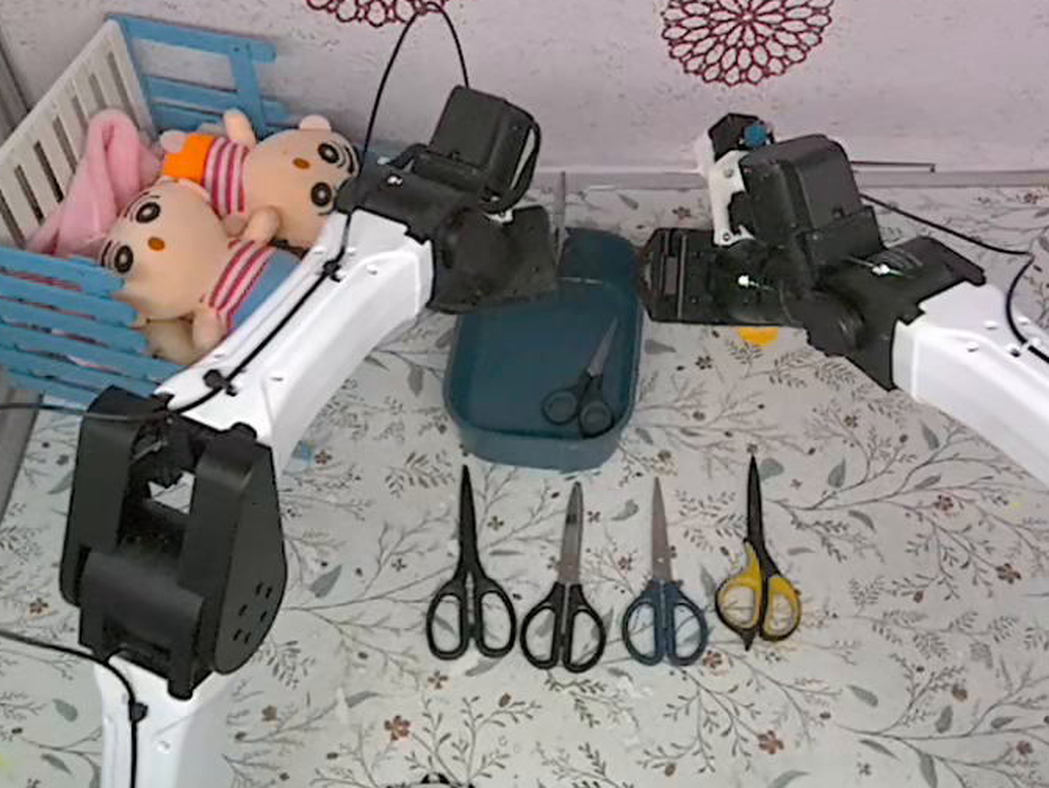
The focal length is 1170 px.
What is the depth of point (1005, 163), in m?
1.282
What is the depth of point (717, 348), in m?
1.108
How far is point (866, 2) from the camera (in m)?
1.153
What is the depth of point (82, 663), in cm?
91.4
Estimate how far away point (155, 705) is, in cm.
57.3
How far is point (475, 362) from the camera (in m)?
1.071
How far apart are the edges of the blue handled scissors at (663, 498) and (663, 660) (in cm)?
13.7
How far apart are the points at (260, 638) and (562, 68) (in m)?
0.743
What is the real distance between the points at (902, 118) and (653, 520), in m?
0.556
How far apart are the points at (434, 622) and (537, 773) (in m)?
0.142
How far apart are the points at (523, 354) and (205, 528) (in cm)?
58.0
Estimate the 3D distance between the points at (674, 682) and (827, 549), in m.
0.176
